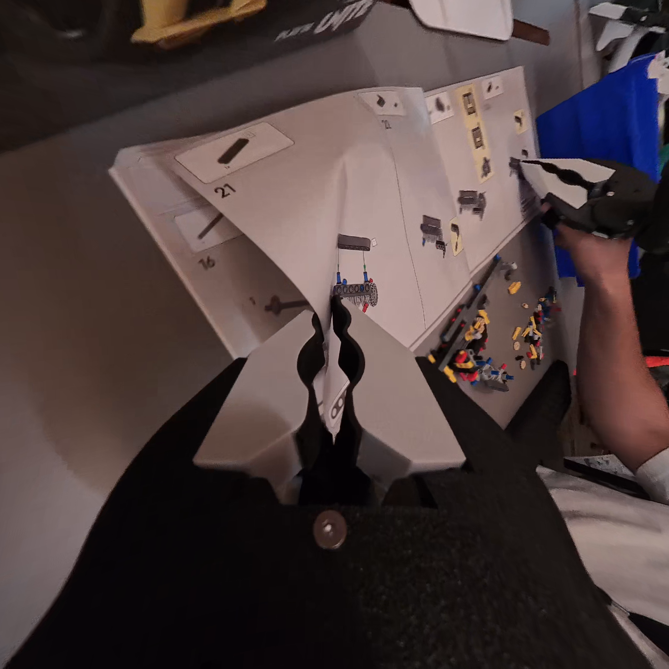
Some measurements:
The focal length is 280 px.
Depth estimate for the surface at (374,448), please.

69mm

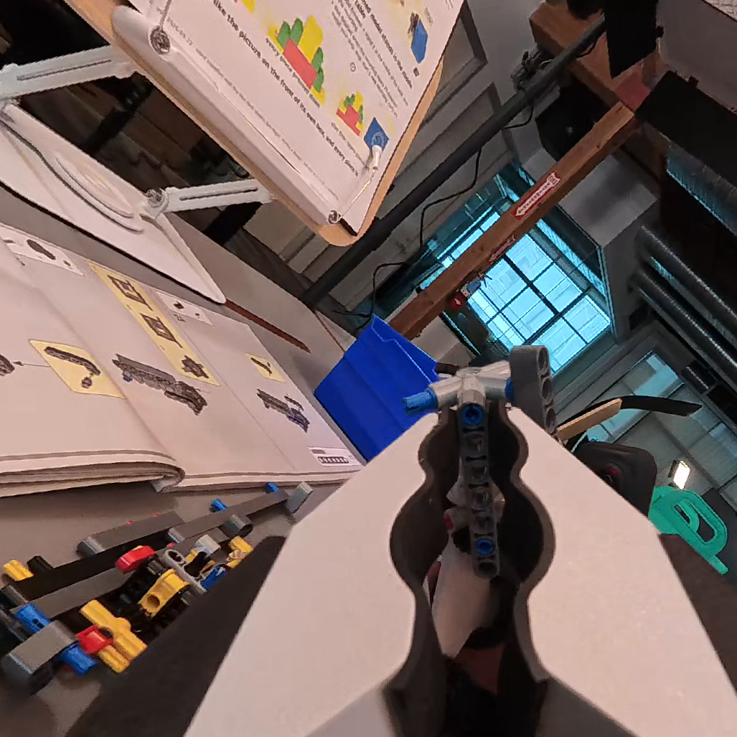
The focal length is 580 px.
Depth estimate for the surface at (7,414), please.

246mm

